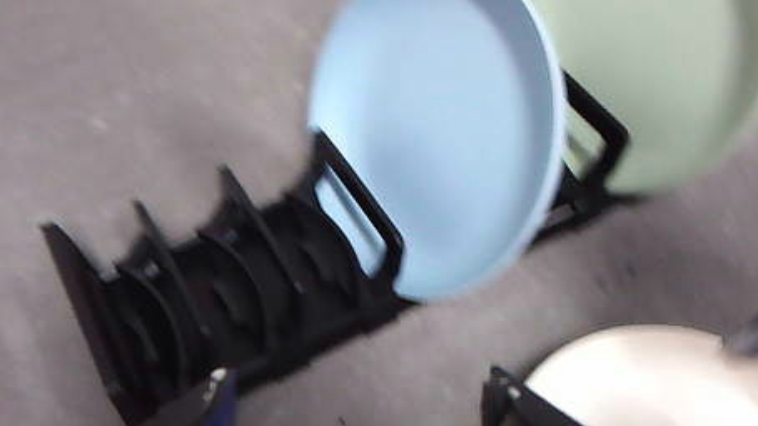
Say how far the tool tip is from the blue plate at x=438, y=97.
About 13.7 in

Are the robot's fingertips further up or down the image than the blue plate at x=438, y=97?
Down

